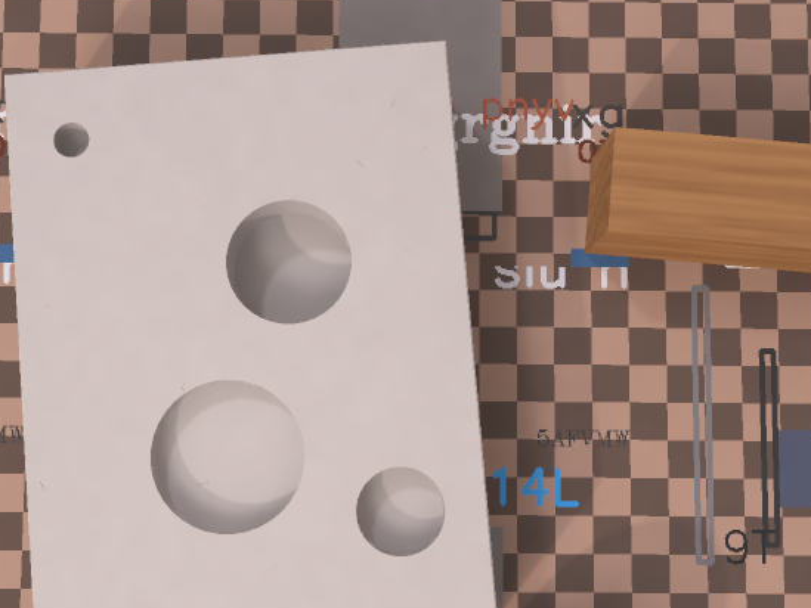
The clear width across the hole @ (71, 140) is 0.4 inches.
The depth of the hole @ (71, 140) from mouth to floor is 0.3 inches.
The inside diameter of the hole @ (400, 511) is 1.0 inches.
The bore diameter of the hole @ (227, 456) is 1.7 inches.
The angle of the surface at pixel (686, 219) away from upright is 90 deg.
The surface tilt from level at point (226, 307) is 0 deg.
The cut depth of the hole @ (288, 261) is 0.6 inches.
